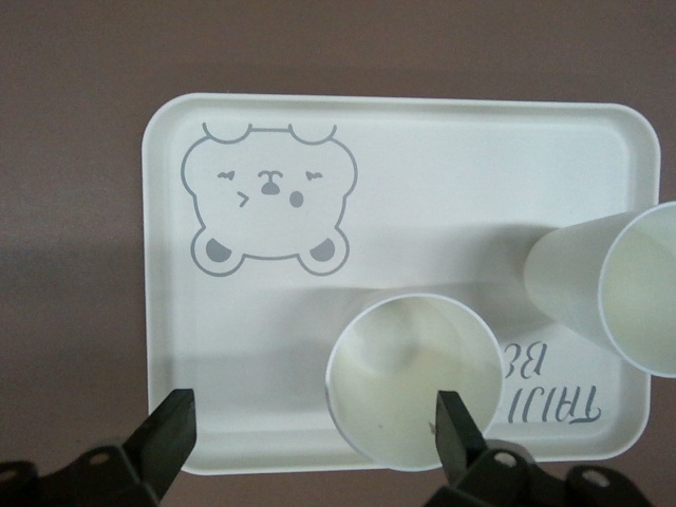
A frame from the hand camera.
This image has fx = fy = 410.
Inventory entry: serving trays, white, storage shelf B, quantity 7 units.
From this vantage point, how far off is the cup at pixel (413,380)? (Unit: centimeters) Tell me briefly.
Maybe 25.5 centimetres.
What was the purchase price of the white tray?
The price of the tray cannot be determined from the photo.
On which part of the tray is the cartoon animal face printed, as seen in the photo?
The cartoon animal face is printed on the upper left part of the tray.
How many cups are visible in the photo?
Two cups
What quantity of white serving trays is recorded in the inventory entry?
The inventory entry records a quantity of 7 units.
